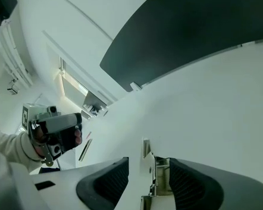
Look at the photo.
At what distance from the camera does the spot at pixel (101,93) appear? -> 103.6 cm
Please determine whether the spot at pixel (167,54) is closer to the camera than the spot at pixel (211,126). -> no
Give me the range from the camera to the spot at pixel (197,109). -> 16.2 cm
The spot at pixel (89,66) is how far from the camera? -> 81.1 cm
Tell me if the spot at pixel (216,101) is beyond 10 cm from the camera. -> yes
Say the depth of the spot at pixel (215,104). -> 13.4 cm
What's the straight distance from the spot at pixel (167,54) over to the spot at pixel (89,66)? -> 76.7 cm
